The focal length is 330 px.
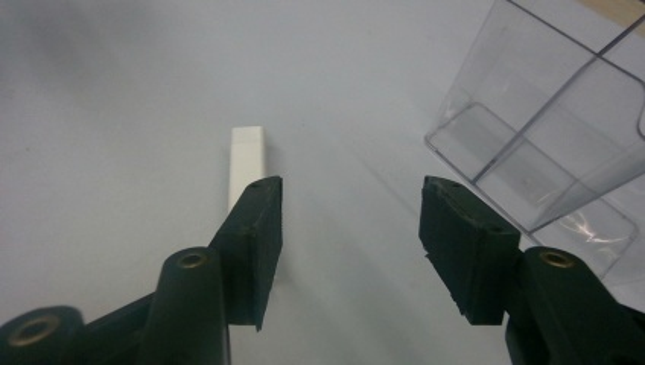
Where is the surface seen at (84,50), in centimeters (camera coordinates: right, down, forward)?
(-17.5, -9.7, 24.2)

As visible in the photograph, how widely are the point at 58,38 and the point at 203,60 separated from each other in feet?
0.365

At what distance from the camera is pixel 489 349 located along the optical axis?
0.531ft

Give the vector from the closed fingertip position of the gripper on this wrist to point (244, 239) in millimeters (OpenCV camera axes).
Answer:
(-25, 6, -42)

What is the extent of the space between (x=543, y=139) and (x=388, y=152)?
87 mm

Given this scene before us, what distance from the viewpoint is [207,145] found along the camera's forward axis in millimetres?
209

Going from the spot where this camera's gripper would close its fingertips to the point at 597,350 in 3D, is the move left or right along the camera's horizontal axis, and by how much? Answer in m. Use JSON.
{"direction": "right", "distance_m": 0.030}

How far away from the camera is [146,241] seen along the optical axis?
17.9 cm

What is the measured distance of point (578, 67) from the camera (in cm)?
12.0

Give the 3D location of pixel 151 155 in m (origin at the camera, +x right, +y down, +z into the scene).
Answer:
(-0.105, -0.016, 0.204)

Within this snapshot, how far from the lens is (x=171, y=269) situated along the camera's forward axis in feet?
0.210

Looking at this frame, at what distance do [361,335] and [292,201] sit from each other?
80 millimetres

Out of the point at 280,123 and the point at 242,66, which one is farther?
the point at 242,66

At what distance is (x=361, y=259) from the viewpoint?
18.0 centimetres

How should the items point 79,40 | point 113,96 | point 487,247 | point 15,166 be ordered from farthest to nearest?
point 79,40, point 113,96, point 15,166, point 487,247

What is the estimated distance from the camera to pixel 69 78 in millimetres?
229

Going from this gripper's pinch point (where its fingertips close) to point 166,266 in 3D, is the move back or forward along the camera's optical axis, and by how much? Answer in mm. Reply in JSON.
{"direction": "back", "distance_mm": 47}

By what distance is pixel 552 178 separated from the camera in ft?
0.503

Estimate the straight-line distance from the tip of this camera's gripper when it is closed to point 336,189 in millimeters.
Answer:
87

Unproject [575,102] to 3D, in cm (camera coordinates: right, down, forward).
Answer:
(9.8, -3.1, 12.7)

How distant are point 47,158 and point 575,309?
0.838ft

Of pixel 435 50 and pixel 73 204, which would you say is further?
pixel 435 50

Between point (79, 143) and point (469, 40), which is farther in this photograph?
point (469, 40)

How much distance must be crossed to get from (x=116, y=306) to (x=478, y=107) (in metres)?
0.207

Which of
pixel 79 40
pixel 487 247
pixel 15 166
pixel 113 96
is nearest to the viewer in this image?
pixel 487 247

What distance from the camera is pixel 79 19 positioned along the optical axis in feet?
0.845
